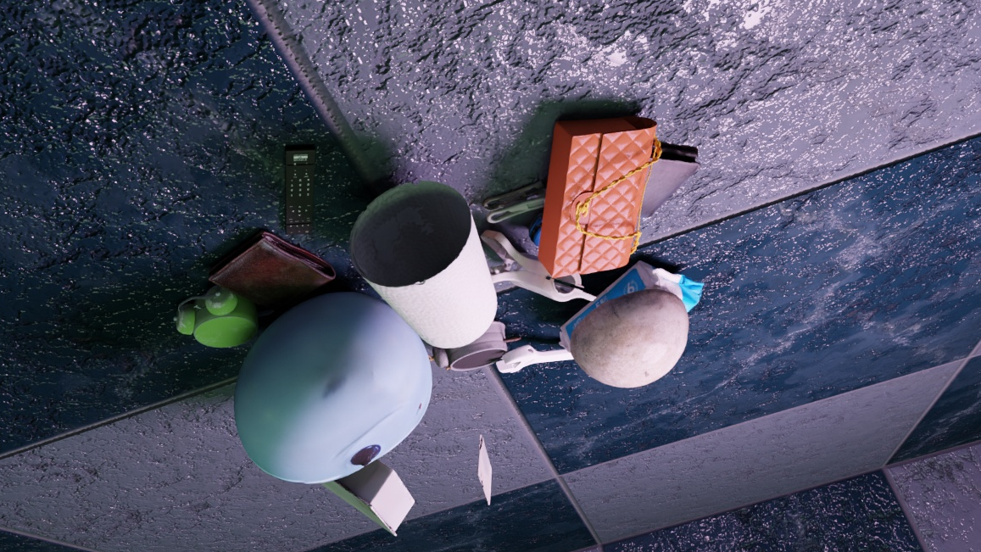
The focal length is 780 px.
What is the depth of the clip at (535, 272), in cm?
97.7
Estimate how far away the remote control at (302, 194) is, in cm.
83.4
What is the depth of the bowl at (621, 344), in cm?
111.2
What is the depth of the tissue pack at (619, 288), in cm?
116.8
